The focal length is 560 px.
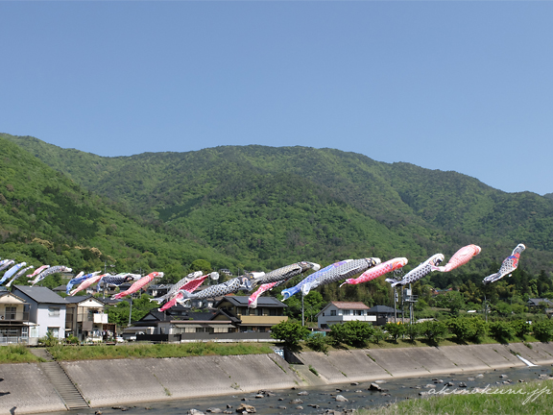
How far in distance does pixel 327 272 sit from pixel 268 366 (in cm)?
902

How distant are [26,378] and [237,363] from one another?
14.9 metres

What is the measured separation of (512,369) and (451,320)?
773 centimetres

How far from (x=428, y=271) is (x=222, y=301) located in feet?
71.9

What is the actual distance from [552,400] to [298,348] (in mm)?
23232

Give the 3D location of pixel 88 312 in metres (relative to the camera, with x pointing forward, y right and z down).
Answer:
(50.86, -17.01, 9.54)

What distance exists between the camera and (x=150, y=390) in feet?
112

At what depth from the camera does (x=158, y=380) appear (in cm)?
3539

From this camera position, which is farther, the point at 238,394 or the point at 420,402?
the point at 238,394

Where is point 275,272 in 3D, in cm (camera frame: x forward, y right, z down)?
(4706, -12, 543)

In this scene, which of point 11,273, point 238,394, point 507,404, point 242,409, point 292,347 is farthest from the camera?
point 11,273

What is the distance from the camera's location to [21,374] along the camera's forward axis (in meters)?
31.2

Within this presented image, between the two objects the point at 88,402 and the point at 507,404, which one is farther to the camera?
the point at 88,402

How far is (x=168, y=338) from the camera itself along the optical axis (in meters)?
45.1

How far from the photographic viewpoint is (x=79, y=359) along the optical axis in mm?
34810

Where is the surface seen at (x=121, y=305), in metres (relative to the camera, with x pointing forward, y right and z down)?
(75.91, -20.96, 13.20)

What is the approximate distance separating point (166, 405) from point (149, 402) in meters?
1.92

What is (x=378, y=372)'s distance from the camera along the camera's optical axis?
46.3 meters

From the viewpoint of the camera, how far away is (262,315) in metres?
58.8

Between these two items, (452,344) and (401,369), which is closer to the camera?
(401,369)

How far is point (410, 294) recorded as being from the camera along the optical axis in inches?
2259

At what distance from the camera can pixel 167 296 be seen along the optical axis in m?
51.5

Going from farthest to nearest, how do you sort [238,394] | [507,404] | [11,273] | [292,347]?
[11,273] > [292,347] > [238,394] > [507,404]
